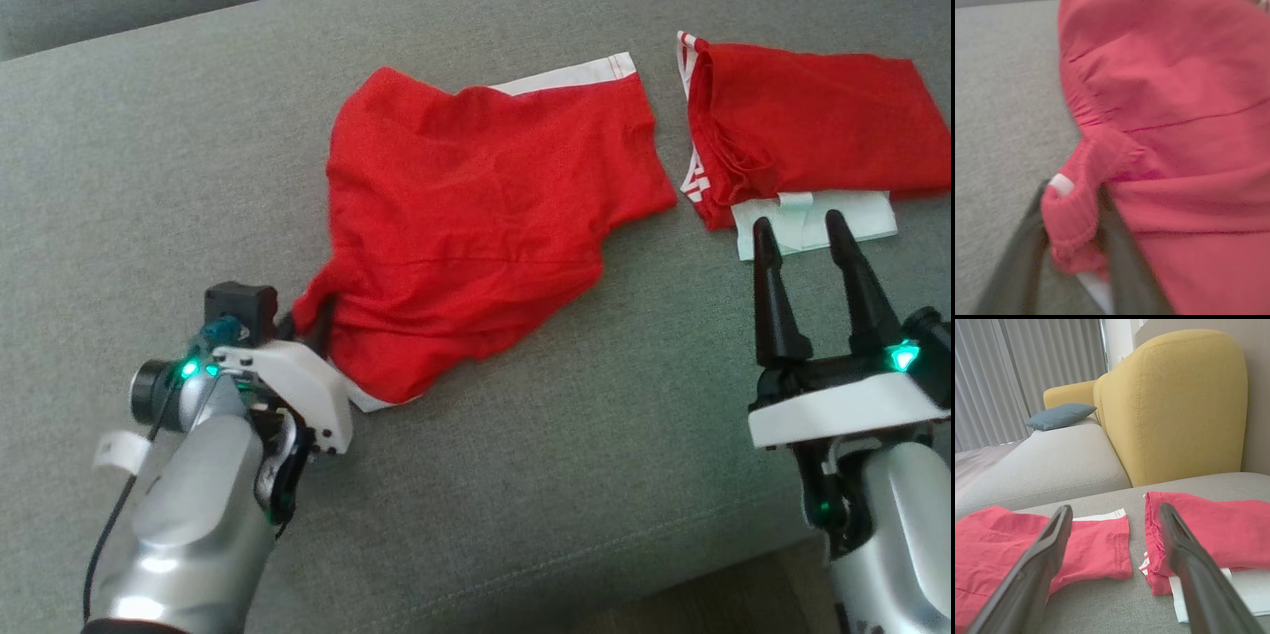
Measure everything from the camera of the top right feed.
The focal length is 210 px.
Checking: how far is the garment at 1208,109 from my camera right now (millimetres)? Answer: 98 millimetres.
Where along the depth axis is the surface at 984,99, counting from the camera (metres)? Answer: Somewhere near 0.126 metres.
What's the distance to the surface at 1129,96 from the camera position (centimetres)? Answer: Looks like 10.6 centimetres.
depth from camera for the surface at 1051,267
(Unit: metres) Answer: The camera is 0.085 metres from the surface at 1051,267.
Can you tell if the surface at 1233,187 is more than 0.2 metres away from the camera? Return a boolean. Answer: false
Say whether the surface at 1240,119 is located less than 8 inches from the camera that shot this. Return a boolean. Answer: true
